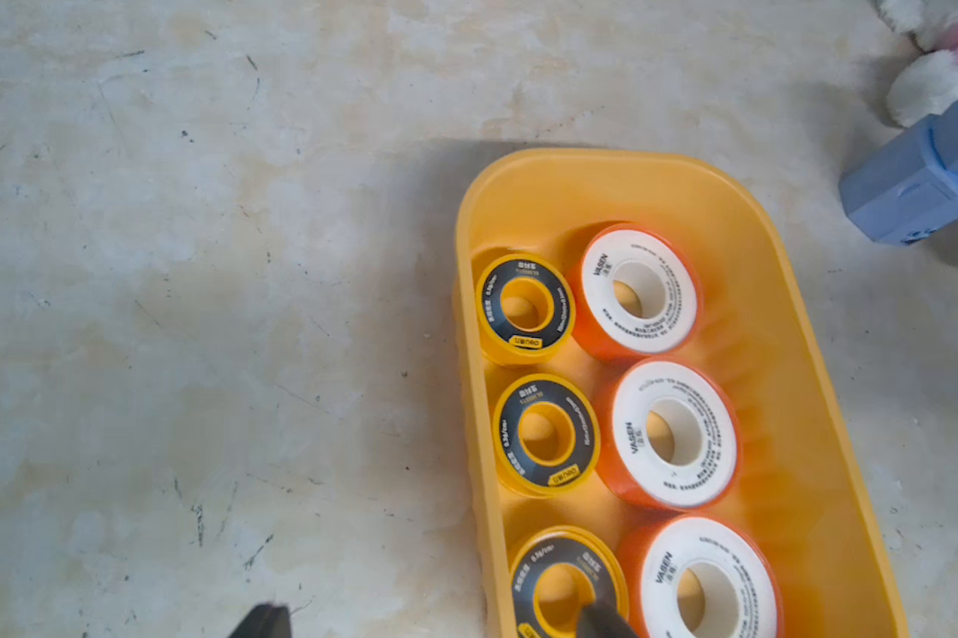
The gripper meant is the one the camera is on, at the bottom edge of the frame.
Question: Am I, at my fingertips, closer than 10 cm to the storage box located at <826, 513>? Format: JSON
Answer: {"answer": false}

